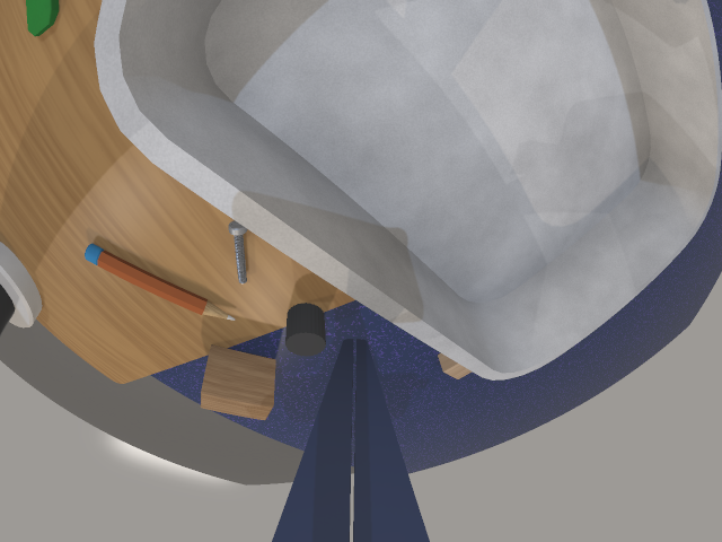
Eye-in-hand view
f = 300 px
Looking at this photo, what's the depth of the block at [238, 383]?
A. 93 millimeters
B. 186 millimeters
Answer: B.
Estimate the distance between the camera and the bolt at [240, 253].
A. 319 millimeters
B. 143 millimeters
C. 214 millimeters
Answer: B.
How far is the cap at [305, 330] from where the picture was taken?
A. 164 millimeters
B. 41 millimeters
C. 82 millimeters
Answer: A.
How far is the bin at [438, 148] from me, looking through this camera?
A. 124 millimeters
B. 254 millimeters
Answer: A.
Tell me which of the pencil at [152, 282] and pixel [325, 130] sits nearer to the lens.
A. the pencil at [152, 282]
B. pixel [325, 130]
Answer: B.
